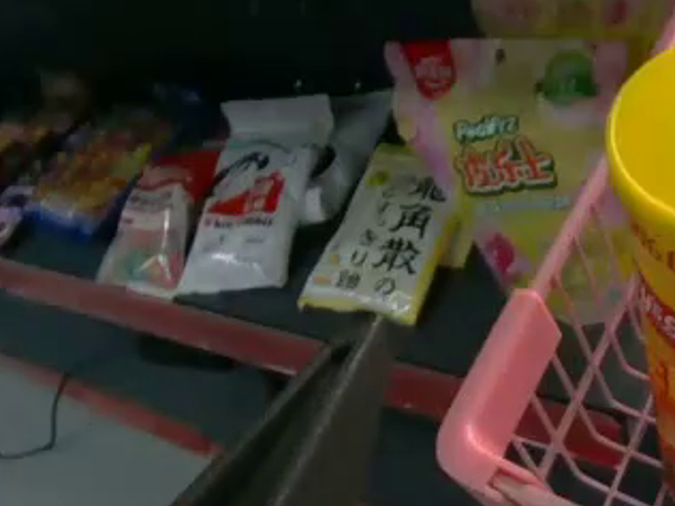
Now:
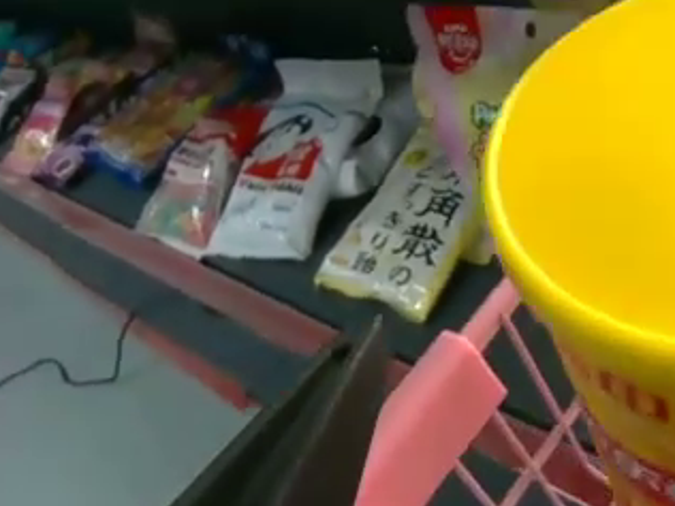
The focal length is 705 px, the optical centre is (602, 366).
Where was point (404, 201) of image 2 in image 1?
[377, 219]
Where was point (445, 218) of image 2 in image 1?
[418, 230]
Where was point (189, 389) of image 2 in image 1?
[138, 443]
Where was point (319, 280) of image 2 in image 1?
[303, 302]
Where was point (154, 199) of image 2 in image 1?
[113, 249]
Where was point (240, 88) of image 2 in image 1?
[177, 135]
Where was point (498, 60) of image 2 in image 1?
[471, 84]
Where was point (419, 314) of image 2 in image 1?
[409, 318]
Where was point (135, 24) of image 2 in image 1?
[42, 84]
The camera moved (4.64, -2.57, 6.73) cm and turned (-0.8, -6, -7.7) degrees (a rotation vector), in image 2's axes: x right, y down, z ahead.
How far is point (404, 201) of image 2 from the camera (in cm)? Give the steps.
Match in image 1: (377, 219)
Lens distortion: small
Corrected for the turn = (377, 219) rotated by (0.8, 6, 7.7) degrees = (477, 189)
Disparity in x = 477 - 404 = 73 px
Pixels from centre = 477 - 602 = -125 px
Depth = (focal length * move right - pixels from centre * move ahead) / disparity = (705 * 4.64 - (-125) * 6.73) / 73 = (3271.2 - (-841.25)) / 73 = 4112.45 / 73 = 56.3 cm
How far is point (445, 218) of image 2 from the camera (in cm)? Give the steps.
Match in image 1: (418, 230)
Lens distortion: small
Corrected for the turn = (418, 230) rotated by (0.8, 6, 7.7) degrees = (514, 204)
Disparity in x = 514 - 445 = 69 px
Pixels from centre = 514 - 602 = -88 px
Depth = (focal length * move right - pixels from centre * move ahead) / disparity = (705 * 4.64 - (-88) * 6.73) / 69 = (3271.2 - (-592.24)) / 69 = 3863.44 / 69 = 56.0 cm
